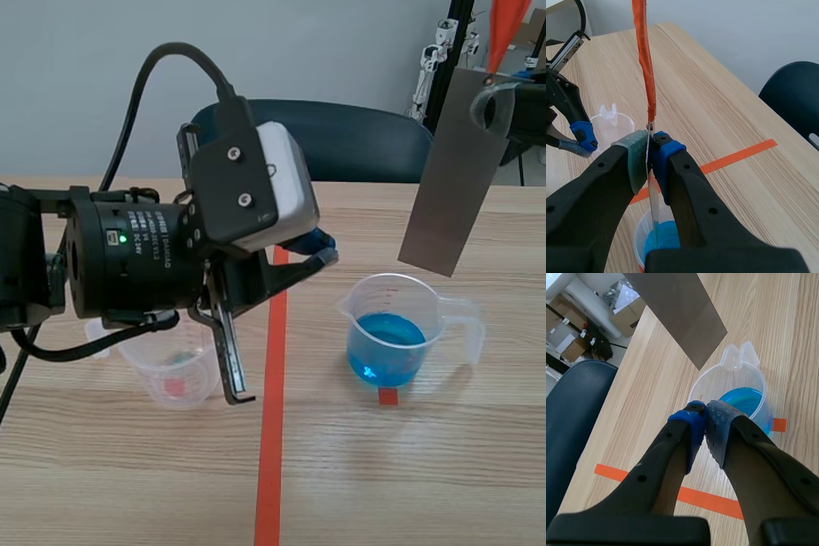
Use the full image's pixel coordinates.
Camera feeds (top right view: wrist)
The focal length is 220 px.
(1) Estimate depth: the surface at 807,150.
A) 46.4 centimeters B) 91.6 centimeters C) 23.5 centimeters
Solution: A
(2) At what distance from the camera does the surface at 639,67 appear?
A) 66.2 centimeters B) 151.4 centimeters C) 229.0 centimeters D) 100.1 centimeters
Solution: A
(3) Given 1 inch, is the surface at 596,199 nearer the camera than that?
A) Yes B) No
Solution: B
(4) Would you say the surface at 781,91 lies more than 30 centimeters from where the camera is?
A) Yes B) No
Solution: A
